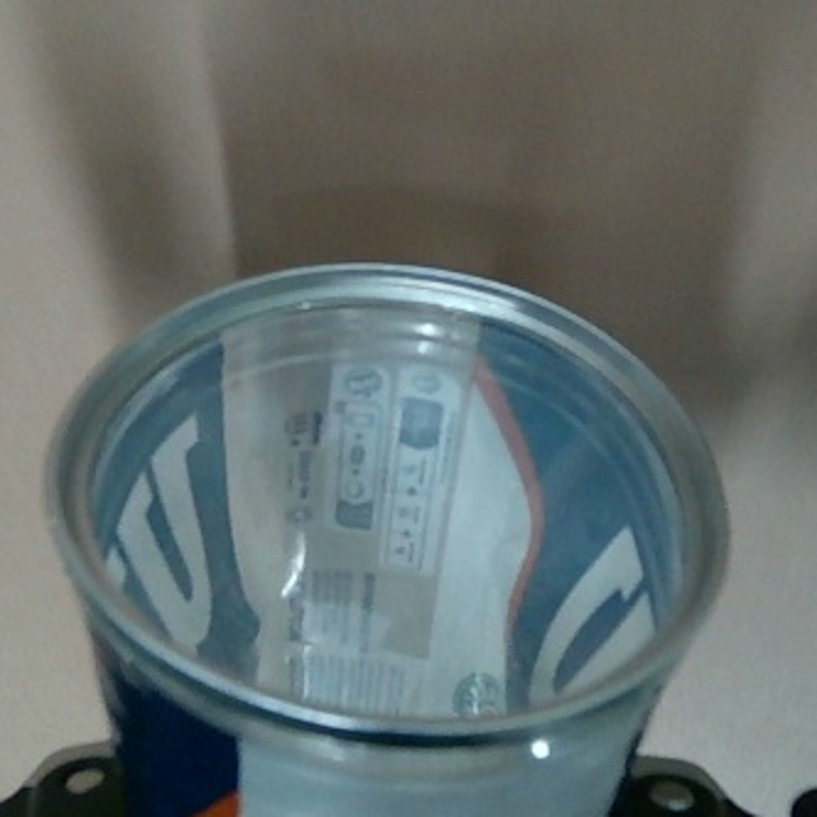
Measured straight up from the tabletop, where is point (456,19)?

0.0 centimetres.

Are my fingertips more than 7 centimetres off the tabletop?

No.

